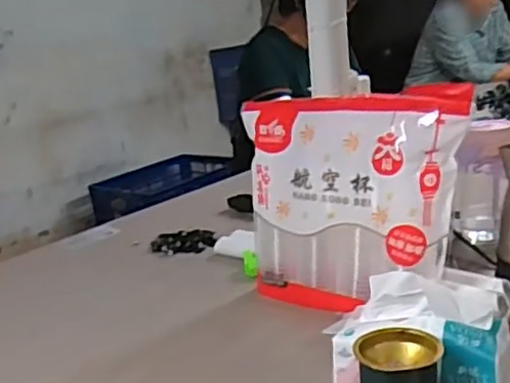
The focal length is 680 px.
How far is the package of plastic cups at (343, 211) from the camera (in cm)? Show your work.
Edge pixels: (241, 115), (470, 115)
Real size ≈ 30.2 cm
Size in pixels = 470 - 241 = 229 px
Distance = focal length * real size / size in pixels = 680 * 30.2 / 229 = 89.7 cm
